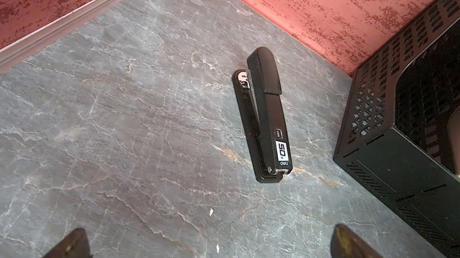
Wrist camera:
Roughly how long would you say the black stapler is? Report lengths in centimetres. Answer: 14.6 cm
